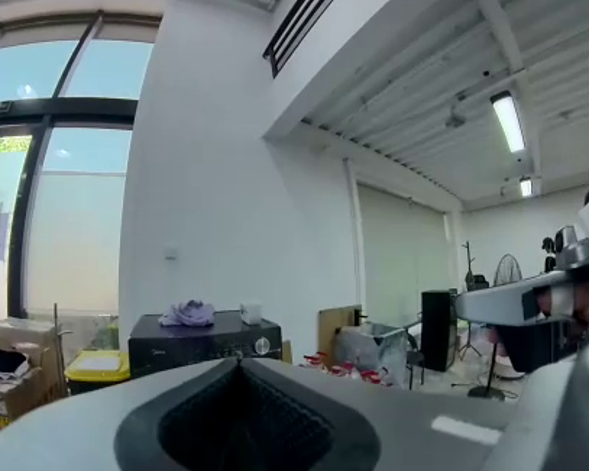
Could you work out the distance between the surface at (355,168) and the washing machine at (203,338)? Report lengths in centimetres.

about 272.9 centimetres

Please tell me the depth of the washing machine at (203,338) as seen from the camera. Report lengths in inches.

about 26.1 inches

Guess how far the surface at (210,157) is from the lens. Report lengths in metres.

about 1.690 metres

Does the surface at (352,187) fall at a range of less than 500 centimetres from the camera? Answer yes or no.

yes

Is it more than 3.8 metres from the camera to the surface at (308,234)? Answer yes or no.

no

